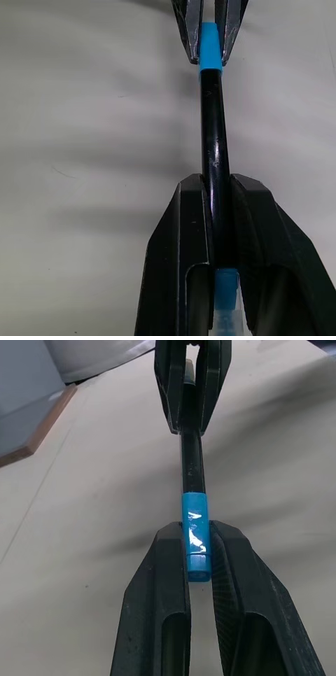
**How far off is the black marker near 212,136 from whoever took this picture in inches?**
4

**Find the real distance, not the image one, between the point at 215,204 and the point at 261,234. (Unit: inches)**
1

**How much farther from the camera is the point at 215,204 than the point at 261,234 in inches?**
1

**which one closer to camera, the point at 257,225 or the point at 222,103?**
point at 257,225

